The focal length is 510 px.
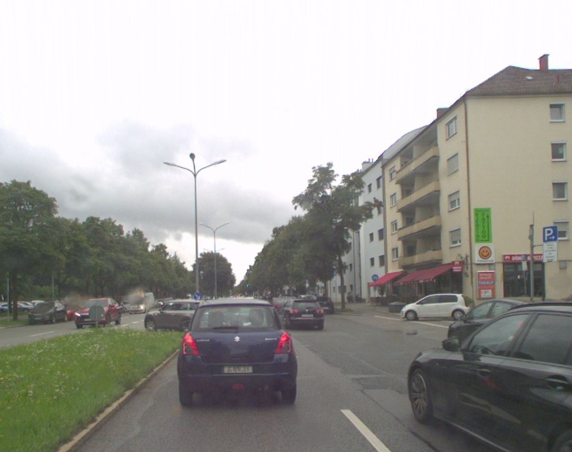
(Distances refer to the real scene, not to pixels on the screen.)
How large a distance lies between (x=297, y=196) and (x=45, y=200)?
19749mm

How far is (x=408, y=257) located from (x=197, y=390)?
43.7 meters

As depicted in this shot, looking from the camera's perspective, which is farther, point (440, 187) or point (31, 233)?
point (440, 187)

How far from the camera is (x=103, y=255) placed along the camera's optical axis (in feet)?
184

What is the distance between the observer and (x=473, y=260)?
121 feet

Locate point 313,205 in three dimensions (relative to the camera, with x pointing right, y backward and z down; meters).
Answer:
(1.96, -40.79, -1.46)

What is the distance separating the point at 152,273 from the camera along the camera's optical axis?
77410 mm

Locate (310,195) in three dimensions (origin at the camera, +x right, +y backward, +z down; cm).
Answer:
(168, -4116, -221)

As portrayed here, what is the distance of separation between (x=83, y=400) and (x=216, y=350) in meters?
1.82

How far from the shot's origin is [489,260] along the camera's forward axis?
36.7 metres

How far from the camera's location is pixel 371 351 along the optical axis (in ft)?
44.9

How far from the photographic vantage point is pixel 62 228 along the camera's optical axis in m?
38.3

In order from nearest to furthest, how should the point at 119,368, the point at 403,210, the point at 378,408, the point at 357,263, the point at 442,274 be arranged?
the point at 378,408 → the point at 119,368 → the point at 442,274 → the point at 403,210 → the point at 357,263

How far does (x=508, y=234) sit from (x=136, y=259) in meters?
43.6

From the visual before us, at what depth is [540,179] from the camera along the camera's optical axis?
3802cm

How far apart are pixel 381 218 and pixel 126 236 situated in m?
32.8

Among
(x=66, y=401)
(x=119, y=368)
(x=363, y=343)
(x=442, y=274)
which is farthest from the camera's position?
(x=442, y=274)

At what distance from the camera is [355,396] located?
7.44m

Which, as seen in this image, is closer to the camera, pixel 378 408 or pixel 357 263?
pixel 378 408

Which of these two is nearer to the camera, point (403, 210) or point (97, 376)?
point (97, 376)

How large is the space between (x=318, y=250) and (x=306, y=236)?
7.69 feet

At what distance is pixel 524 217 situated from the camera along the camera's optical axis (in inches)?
1478

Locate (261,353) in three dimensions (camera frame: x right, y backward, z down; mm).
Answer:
(-346, -6674, 1691)
